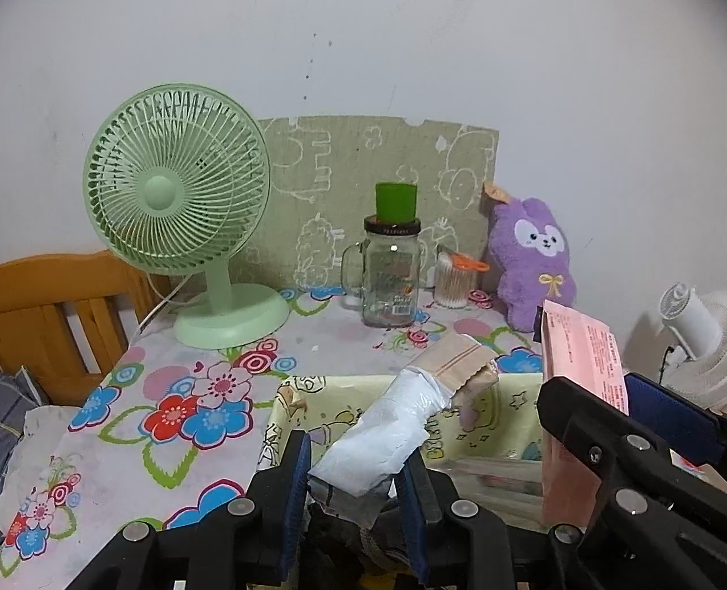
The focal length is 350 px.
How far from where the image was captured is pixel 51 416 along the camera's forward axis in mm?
370

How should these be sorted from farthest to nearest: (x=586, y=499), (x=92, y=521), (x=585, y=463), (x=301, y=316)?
(x=301, y=316) → (x=92, y=521) → (x=586, y=499) → (x=585, y=463)

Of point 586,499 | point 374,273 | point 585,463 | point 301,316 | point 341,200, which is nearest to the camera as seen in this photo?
point 585,463

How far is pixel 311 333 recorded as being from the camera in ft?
1.495

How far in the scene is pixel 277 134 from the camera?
491 millimetres

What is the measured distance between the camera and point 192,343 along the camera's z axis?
16.63 inches

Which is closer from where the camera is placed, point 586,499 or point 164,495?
point 586,499

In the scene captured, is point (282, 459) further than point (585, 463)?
Yes

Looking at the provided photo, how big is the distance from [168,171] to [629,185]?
75.9 cm

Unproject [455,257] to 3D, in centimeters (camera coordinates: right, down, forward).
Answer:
(13.4, -5.7, 50.4)

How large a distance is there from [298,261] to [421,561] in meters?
0.542

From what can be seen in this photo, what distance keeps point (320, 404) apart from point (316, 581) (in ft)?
0.356

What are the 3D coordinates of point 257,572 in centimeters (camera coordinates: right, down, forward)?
(-2.2, 5.7, 5.4)

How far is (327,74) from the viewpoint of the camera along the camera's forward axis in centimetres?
45.5

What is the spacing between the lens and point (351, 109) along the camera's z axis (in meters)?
0.482

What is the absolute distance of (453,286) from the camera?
519 millimetres

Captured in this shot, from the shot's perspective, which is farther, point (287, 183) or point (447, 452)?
point (287, 183)

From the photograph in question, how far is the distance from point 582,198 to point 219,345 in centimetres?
65.2

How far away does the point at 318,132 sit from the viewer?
1.622ft

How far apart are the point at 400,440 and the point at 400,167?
1.610ft

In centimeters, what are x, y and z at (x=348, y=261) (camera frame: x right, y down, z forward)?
(-2.3, -5.4, 56.2)

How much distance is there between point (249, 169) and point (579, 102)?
56.3cm

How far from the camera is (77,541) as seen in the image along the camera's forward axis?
154 millimetres
